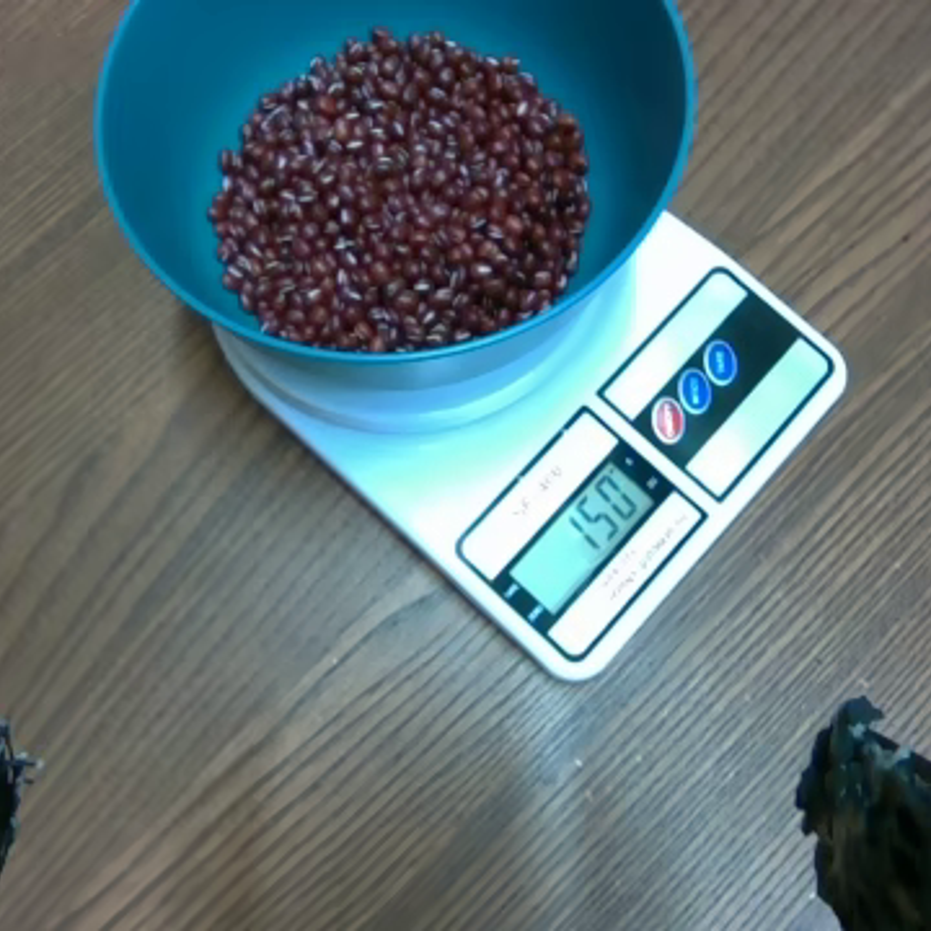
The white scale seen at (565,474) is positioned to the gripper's right.
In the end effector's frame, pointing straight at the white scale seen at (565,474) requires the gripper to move down.
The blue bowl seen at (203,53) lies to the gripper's left.
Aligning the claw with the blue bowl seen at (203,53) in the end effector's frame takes 7 centimetres to the left and 7 centimetres up.
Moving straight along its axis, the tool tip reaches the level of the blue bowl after 23 centimetres.
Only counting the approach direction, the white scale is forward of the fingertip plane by 18 centimetres.
